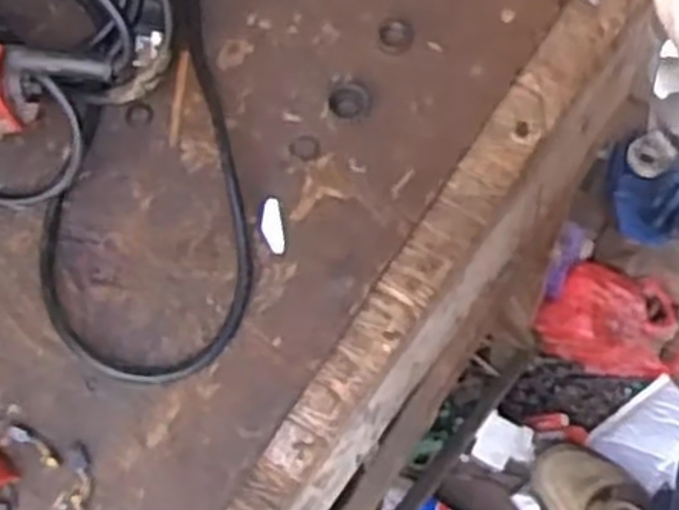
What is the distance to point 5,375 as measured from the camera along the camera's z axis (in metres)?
0.484

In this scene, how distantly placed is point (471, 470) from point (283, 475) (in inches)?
32.35

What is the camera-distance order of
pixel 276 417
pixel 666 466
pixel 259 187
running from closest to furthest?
pixel 276 417
pixel 259 187
pixel 666 466

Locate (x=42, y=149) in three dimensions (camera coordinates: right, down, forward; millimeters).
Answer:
(-164, -58, 535)

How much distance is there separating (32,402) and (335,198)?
188 millimetres

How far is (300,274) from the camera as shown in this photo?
506 mm

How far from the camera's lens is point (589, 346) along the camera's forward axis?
1273 mm

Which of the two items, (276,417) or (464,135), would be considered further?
(464,135)

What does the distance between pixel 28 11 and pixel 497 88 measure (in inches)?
10.92

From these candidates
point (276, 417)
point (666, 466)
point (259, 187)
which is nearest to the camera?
point (276, 417)

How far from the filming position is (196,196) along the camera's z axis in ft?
1.722

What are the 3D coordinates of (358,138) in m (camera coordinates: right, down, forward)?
(0.010, -0.063, 0.541)

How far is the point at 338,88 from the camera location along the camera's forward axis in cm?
54.6

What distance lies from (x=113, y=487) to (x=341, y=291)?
5.87 inches

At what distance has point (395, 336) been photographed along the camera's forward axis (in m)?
0.505

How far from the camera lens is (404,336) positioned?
0.507 meters

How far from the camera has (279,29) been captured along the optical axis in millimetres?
567

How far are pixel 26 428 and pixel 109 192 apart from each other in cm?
13.5

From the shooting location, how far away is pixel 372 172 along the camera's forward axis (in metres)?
0.531

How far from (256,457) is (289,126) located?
0.184 m

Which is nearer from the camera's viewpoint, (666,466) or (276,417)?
(276,417)

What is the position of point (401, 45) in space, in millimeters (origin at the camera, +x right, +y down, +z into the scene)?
(34, -117, 558)

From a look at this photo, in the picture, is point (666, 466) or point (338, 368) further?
point (666, 466)
